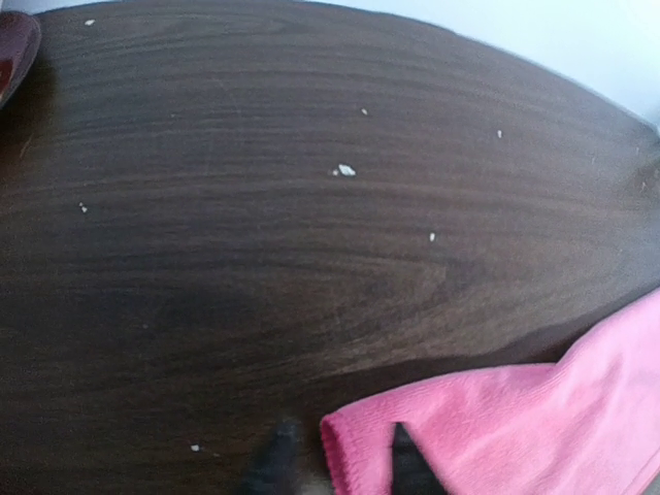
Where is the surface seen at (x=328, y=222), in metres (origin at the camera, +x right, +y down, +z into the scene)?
(-0.005, -0.016, 0.158)

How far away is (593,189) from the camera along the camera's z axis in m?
0.257

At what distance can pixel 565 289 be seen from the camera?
7.68 inches

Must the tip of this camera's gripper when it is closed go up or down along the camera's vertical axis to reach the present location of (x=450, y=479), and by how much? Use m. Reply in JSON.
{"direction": "down", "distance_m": 0.042}

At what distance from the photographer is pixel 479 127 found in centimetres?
22.3

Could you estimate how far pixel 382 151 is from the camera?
184 mm

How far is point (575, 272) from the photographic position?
0.672 feet

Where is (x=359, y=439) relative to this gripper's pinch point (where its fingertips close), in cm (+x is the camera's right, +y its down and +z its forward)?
(0.6, 1.3, 2.1)

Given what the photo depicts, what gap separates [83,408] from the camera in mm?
98

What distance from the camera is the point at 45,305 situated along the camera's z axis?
0.344ft

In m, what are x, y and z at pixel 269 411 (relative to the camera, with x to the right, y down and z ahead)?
(-0.026, 0.058, 0.121)

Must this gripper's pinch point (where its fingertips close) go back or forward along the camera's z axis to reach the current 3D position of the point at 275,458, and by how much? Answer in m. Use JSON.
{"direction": "back", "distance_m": 0.022}

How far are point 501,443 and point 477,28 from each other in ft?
1.175

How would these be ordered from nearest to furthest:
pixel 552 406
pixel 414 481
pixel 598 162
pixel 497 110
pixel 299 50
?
1. pixel 414 481
2. pixel 552 406
3. pixel 299 50
4. pixel 497 110
5. pixel 598 162

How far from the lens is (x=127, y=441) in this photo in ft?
0.326

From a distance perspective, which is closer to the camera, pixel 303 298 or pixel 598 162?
pixel 303 298

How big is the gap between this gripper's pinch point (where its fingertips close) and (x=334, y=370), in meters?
0.042

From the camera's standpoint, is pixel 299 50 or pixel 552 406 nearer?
pixel 552 406

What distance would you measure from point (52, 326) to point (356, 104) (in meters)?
0.193

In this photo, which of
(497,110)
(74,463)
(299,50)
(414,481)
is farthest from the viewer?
(497,110)

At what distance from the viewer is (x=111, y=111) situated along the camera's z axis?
143 mm

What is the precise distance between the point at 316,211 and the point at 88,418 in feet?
0.429

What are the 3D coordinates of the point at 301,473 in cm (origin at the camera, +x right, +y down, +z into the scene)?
(-1.4, 8.3, 11.5)

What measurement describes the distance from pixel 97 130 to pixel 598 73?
56.0 cm

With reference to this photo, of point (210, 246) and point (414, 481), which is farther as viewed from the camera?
point (210, 246)

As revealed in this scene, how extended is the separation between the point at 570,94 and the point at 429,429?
418mm

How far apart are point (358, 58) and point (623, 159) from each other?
36.0 cm
